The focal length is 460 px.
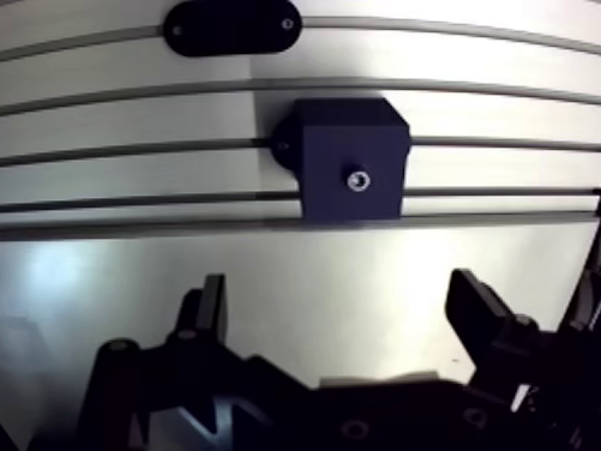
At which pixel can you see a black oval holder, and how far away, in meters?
(230, 24), 0.317 meters

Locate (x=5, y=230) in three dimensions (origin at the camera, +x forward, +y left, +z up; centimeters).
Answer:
(39.9, 29.9, -0.5)

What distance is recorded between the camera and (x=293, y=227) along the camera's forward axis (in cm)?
41.9

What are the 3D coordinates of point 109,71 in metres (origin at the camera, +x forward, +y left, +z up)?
(0.335, 0.152, 0.126)

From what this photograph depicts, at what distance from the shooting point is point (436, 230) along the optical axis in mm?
429

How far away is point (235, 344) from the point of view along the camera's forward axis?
489 mm

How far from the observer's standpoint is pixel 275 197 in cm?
41.2

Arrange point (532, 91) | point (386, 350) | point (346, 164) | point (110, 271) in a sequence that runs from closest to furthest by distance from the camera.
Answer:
point (346, 164)
point (532, 91)
point (110, 271)
point (386, 350)

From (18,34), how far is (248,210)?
0.26m

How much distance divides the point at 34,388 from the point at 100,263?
263mm

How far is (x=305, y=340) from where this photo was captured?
0.49m

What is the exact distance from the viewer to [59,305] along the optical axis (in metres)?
0.44

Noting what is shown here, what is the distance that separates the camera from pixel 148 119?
36.0 centimetres

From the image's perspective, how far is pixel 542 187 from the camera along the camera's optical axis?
0.42m

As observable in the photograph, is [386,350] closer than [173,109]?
No

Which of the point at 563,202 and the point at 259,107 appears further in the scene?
the point at 563,202

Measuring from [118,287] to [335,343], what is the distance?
24.1cm

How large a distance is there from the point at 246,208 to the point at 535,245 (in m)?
0.30

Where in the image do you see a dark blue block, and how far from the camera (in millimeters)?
[346, 156], 316 millimeters

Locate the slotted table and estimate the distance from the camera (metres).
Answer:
(52, 131), 0.354 metres
